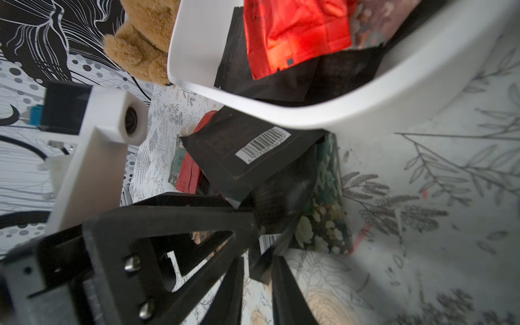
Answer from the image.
> Tell me the gap between the fingertips and the black sachet near (264, 262). [cm]
About 2.7 centimetres
